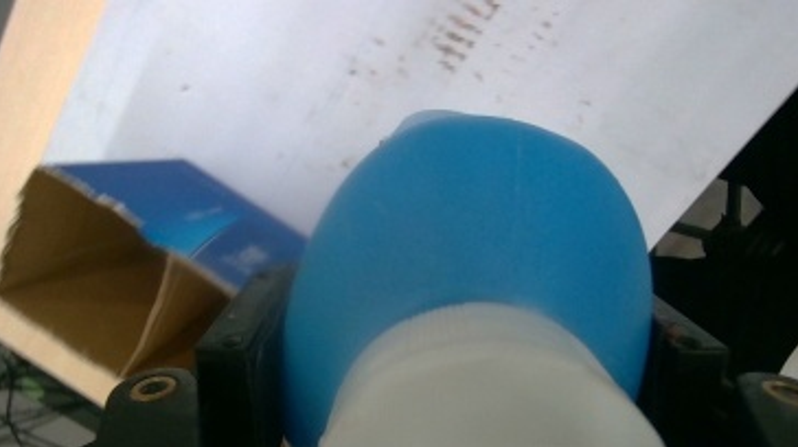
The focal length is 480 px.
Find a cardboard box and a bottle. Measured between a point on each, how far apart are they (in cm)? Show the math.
Cardboard box: pixel (132, 290), depth ~ 38.8 cm
Bottle: pixel (454, 426), depth ~ 4.9 cm
Difference across the image ~ 21.5 cm
Depth difference = 38.8 - 4.9 = 33.9 cm
Total distance = sqrt(difference across the image**2 + depth difference**2) = sqrt(21.5**2 + 33.9**2) = 40.1 cm
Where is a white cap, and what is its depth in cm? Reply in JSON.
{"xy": [487, 432], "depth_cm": 4.8}
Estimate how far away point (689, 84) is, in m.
0.370
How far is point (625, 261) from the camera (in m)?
0.080
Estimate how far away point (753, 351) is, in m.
0.492
